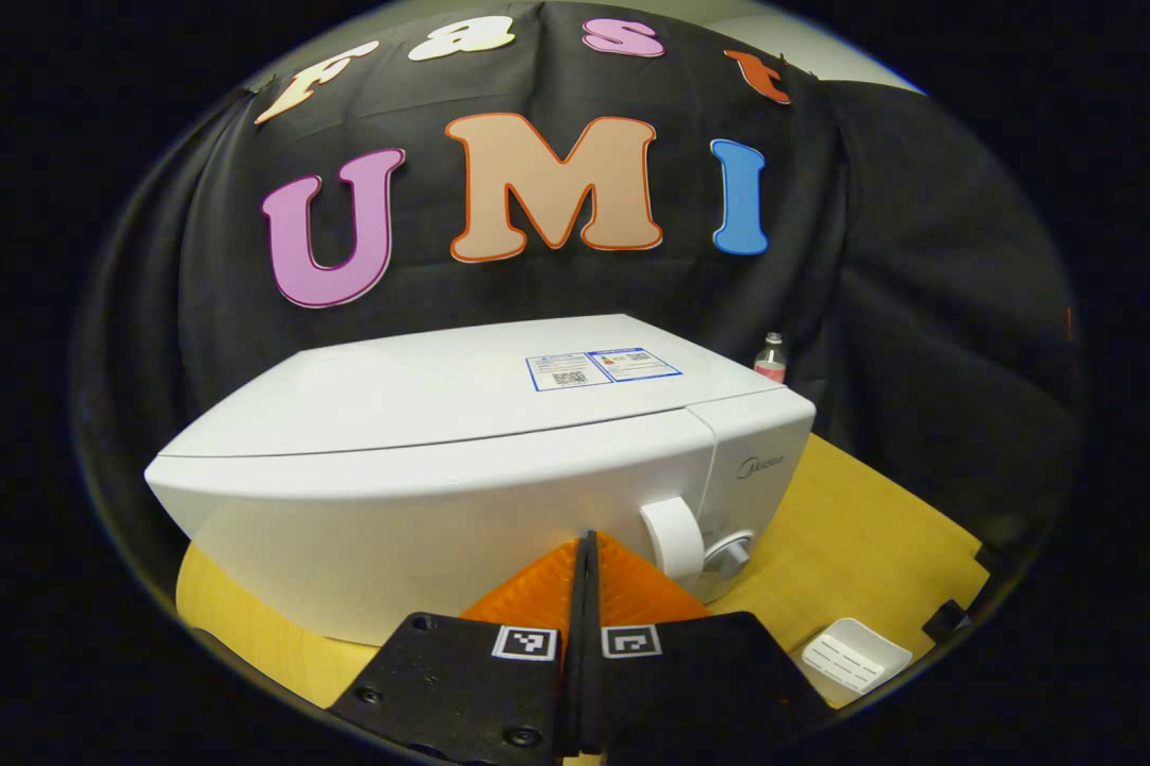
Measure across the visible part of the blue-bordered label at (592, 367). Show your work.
Physical size ≈ 8.0 cm
Edge pixels: (530, 374), (663, 360)
Size in pixels = √((663 - 530)² + (374 - 360)²) = 134 px
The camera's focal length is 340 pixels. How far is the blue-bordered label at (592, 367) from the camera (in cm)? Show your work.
Depth = focal length · physical size / size in pixels = 340 · 8.0 / 134 = 20.3 cm
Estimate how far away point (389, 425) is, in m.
0.133
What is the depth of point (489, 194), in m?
0.412
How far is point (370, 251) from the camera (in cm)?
41.3
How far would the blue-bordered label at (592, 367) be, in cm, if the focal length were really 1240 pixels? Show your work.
Depth = focal length · physical size / size in pixels = 1240 · 8.0 / 134 = 74.0 cm
